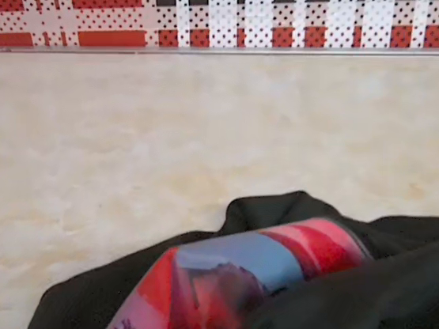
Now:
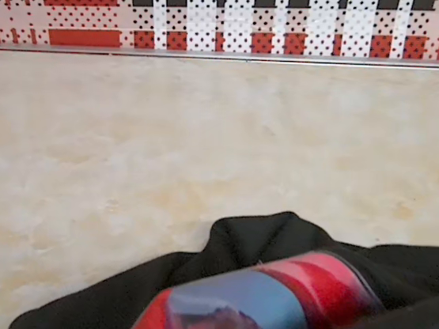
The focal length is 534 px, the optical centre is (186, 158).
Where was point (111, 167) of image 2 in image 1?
[135, 156]
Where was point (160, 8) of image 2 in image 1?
[182, 7]
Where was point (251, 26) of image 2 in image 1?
[271, 21]
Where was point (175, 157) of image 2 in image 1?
[195, 146]
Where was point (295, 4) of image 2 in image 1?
out of view
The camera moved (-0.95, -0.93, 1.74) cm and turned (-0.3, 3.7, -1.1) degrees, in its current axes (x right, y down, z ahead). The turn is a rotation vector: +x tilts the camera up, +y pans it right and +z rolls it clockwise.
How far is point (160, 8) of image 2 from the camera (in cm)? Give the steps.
Same point in image 1: (182, 7)
Lens distortion: small, but non-square pixels can throw off triangulation
Depth ≈ 48.6 cm
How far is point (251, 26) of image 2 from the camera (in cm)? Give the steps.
Same point in image 1: (271, 21)
Lens distortion: small, but non-square pixels can throw off triangulation
Depth ≈ 49.4 cm
